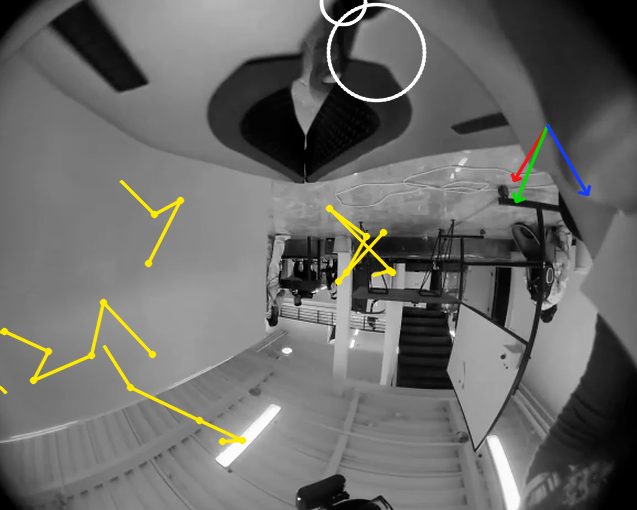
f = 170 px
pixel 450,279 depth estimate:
2.87 metres
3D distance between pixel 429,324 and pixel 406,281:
1.60 metres
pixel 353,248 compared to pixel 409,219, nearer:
pixel 409,219
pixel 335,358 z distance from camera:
2.70 metres
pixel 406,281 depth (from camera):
3.10 metres
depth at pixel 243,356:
3.49 metres
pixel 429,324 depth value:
3.53 metres
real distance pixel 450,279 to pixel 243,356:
5.01 metres
